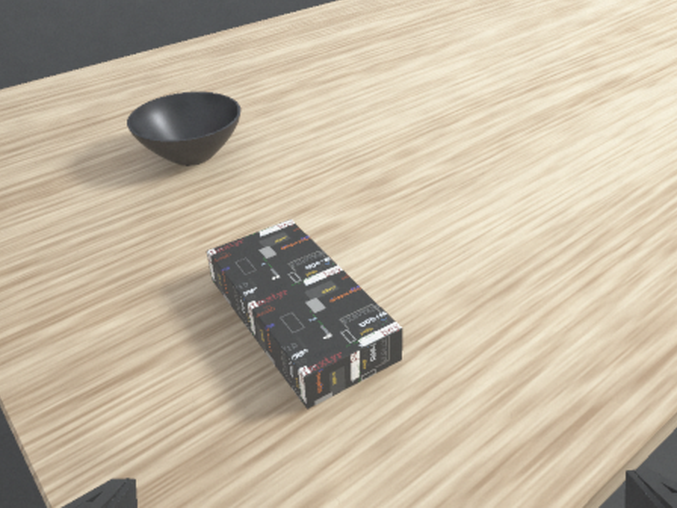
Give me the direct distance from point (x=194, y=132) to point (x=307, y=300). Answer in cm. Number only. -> 30.0
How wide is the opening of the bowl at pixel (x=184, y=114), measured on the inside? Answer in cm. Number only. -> 9.9
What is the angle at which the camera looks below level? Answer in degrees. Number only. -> 38
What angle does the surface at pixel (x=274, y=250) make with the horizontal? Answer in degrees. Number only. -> 0
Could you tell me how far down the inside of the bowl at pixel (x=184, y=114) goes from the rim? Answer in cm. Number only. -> 4.1
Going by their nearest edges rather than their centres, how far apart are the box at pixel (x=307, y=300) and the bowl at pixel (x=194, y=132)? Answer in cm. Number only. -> 13.5
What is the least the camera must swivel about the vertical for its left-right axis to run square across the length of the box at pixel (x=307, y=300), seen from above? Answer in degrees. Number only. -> 30
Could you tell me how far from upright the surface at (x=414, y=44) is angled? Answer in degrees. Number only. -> 90
